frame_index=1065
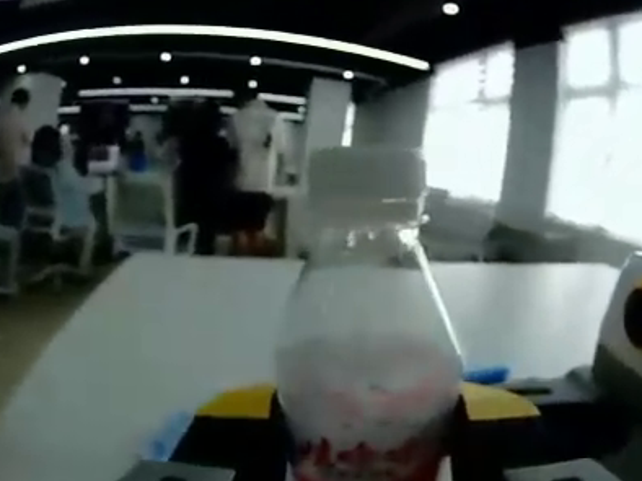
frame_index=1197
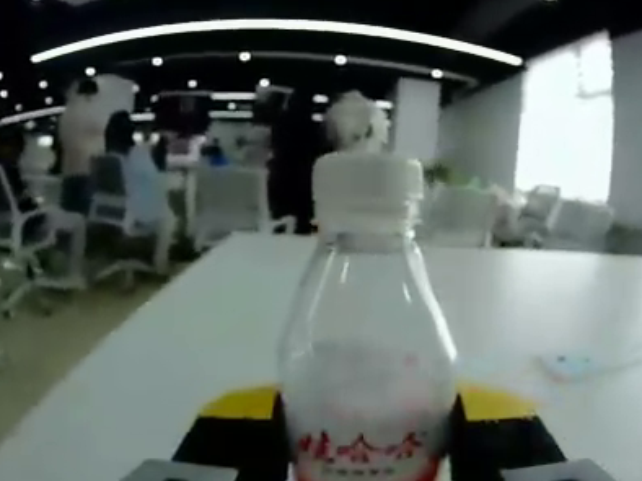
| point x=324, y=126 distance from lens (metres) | 2.43 |
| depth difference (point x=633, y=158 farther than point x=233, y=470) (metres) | 1.88 |
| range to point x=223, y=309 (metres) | 0.40 |
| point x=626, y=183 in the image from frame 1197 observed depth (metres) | 2.04 |
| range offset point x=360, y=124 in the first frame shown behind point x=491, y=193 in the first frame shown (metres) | 3.10 |
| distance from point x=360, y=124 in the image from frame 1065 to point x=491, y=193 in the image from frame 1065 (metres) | 3.68 |
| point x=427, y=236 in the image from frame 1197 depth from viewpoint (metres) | 2.00 |
